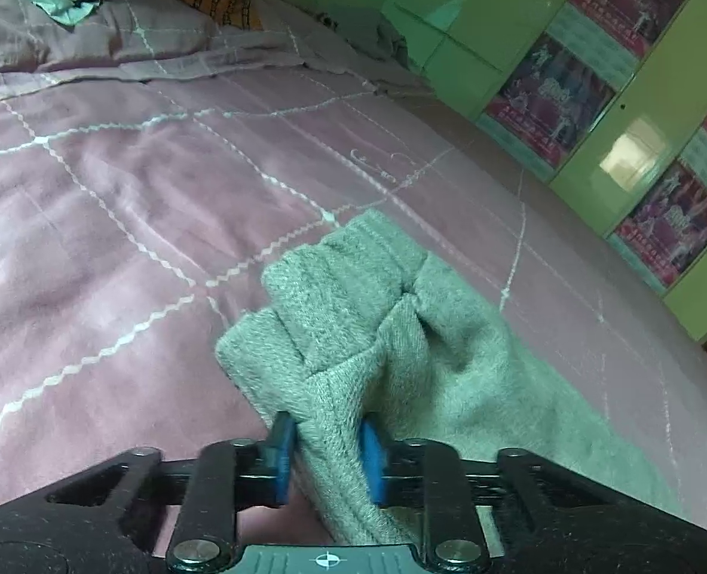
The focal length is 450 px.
Of the spot at column 587, row 203 and the spot at column 397, row 336, which sits deeper in the scene? Answer in JSON.
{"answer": "spot at column 587, row 203"}
Please compute the straight-line distance between the spot at column 587, row 203 and the spot at column 8, row 237. Report lengths in inches. Round it. Answer in JSON.
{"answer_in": 75}
need distance the spot at column 251, row 533 to the spot at column 339, row 94
Report lengths in inches. Round it. Answer in JSON.
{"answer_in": 23}
what is distance of the spot at column 447, row 255 to the camera
Report lengths in inches. Round it. Answer in JSON.
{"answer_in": 16}
Say whether the spot at column 8, row 237 is located less than 2 inches from the camera that shot this. Answer in JSON.
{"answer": false}
Find the depth of the spot at column 251, row 533. Report lengths in inches. Round it. Answer in JSON.
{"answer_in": 5}
